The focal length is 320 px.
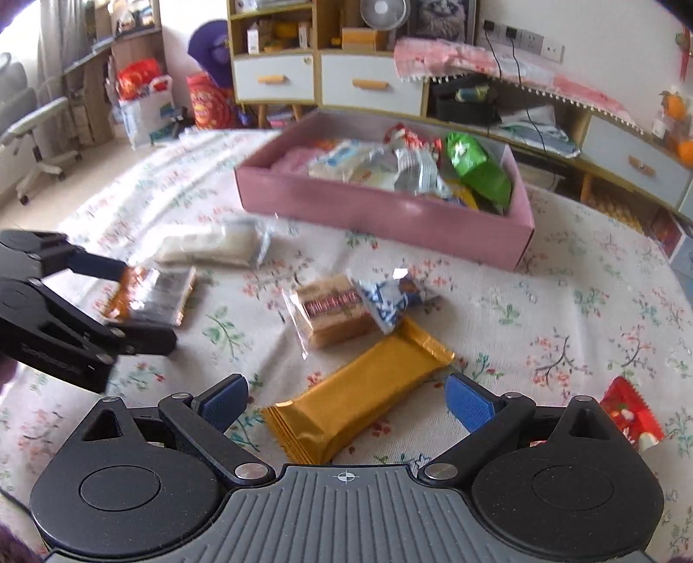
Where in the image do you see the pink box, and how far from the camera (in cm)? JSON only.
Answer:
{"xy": [381, 212], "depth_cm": 24.5}

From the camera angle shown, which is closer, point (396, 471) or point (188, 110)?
point (396, 471)

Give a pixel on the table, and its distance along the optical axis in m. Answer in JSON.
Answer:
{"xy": [563, 312], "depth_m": 0.212}

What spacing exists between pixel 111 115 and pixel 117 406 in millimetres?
2269

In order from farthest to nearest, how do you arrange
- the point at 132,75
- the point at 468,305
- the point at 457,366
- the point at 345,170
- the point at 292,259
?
the point at 132,75
the point at 345,170
the point at 292,259
the point at 468,305
the point at 457,366

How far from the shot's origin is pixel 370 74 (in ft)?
2.90

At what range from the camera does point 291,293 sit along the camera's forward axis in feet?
0.63

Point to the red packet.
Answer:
(628,412)

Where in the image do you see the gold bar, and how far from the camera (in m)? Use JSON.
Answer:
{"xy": [360, 399], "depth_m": 0.155}

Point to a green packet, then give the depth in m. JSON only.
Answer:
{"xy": [477, 169], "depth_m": 0.275}

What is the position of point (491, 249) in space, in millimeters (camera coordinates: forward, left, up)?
(235, -113, 38)

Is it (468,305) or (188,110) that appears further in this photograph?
(188,110)

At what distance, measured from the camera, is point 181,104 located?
4.497 feet

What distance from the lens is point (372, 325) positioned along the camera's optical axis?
0.19 metres

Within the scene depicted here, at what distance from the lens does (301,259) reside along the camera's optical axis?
240mm

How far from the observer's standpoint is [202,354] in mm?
183

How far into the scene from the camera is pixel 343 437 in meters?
0.14

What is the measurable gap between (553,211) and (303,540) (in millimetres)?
398

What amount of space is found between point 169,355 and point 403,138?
0.33m

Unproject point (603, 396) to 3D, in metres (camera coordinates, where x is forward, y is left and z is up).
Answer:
(0.161, -0.173, -0.066)

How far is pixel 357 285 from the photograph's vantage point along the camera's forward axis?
0.20 meters

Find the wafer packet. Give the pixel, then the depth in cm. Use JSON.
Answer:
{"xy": [334, 314], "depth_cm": 18.3}
